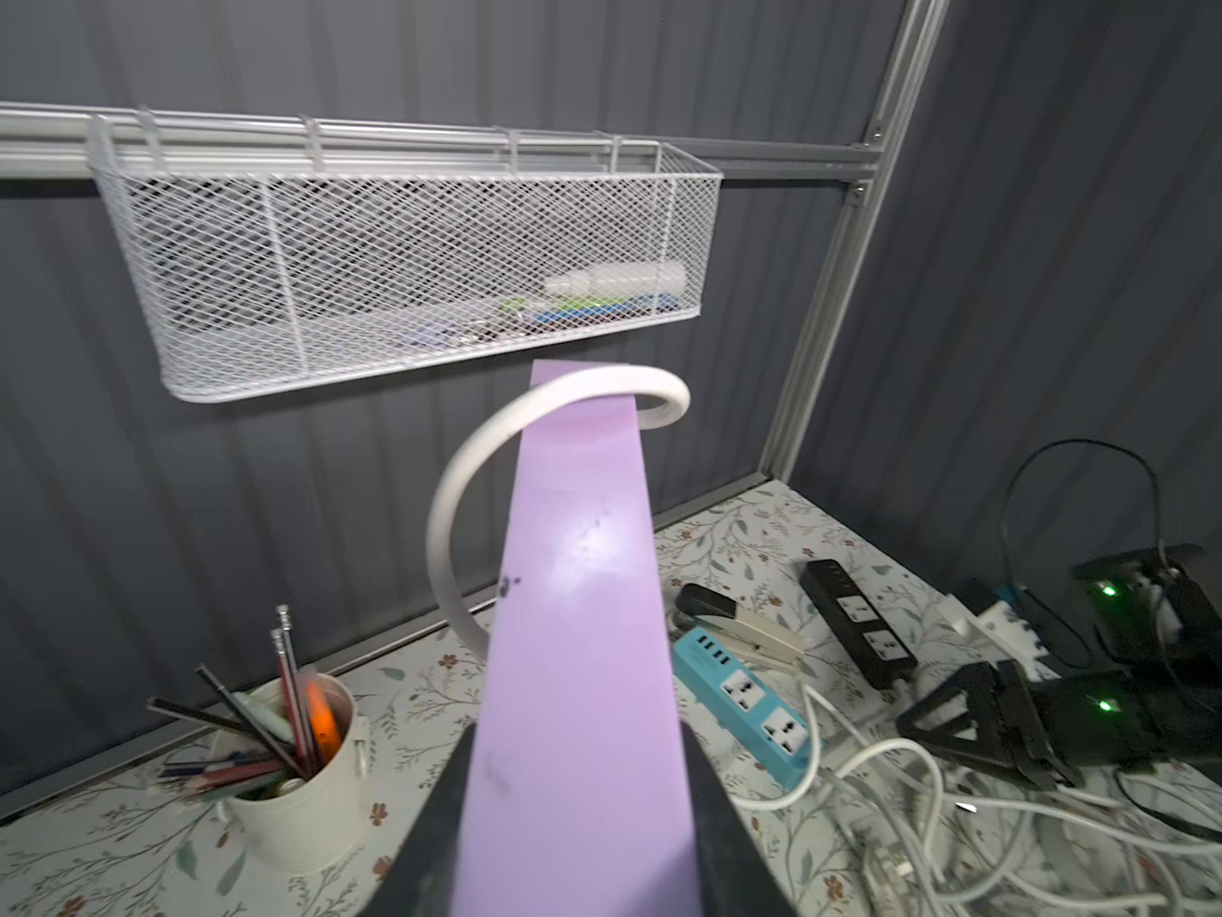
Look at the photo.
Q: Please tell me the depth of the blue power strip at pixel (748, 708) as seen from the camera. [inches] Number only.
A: 20.0
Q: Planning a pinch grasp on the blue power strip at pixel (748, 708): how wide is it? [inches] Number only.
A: 2.3
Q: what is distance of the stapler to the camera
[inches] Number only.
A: 22.6
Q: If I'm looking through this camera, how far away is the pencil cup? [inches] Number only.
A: 14.5
